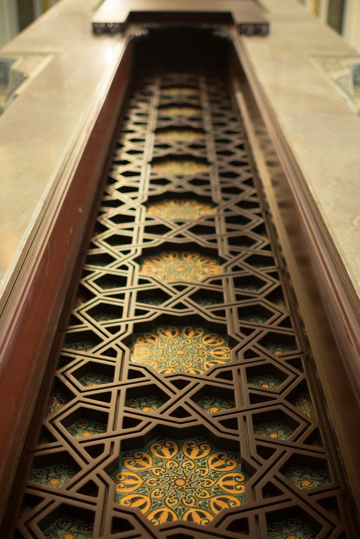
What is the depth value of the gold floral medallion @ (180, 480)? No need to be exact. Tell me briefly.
The gold floral medallion @ (180, 480) has a depth from the camera of 1.5 metres.
